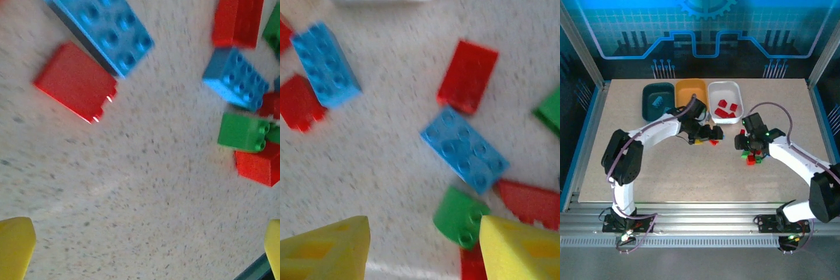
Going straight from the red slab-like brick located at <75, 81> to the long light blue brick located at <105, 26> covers 3.5 centimeters.
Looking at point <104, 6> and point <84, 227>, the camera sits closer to point <104, 6>.
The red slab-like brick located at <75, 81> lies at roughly 13.8 centimeters from the camera.
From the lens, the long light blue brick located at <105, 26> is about 13.5 centimeters away.
